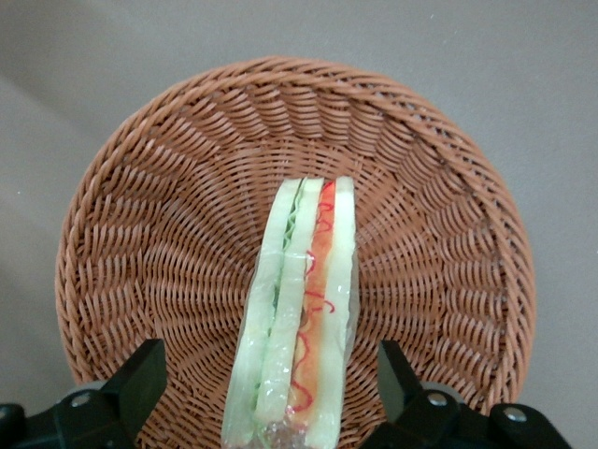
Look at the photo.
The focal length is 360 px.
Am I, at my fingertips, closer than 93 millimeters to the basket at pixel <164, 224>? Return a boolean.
False
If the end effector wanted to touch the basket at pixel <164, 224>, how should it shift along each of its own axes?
Left by 87 millimeters, up by 39 millimeters, forward by 108 millimeters
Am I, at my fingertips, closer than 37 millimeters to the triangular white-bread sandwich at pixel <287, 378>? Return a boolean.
True
